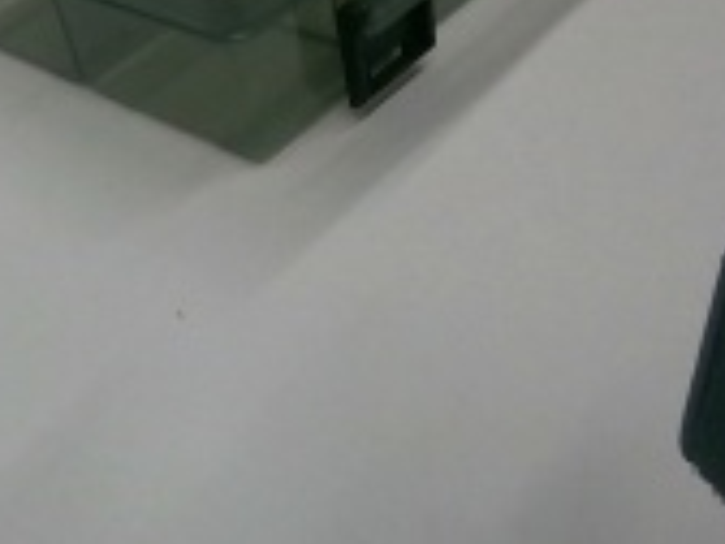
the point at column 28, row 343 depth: 17.5 cm
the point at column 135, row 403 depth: 16.3 cm
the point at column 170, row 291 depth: 18.3 cm
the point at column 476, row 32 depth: 24.0 cm
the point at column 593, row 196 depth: 19.4 cm
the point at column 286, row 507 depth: 14.6 cm
